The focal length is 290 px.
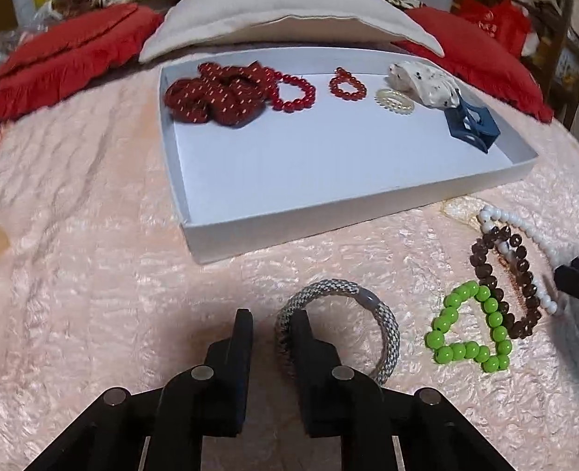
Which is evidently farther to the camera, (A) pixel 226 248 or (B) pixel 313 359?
(A) pixel 226 248

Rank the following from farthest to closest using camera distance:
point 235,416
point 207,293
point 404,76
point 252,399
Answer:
point 404,76 → point 207,293 → point 252,399 → point 235,416

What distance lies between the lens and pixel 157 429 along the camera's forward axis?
4.8cm

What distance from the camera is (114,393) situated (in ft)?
0.19

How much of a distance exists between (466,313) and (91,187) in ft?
0.84

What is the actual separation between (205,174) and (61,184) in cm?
12.3

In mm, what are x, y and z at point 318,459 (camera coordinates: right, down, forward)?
(14, 92, 93)

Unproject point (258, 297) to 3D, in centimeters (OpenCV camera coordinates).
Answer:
(-1.5, 3.0, 13.4)

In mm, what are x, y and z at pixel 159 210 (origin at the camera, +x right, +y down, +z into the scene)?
(-77, -16, 159)

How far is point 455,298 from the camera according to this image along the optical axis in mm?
136

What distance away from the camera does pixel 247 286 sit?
13.7cm

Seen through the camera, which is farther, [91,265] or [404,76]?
[404,76]

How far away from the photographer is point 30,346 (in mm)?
100

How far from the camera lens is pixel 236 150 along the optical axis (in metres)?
0.19

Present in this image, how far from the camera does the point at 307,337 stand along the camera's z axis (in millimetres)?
97

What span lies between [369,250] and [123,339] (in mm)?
137

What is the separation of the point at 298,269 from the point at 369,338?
0.163ft

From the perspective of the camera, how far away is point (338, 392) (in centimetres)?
6.9

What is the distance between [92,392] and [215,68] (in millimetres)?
252

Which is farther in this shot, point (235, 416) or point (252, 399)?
point (252, 399)

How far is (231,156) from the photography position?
19.1 centimetres

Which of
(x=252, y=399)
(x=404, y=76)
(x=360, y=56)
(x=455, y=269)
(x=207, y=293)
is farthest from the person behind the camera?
(x=360, y=56)

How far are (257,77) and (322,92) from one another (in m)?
0.08
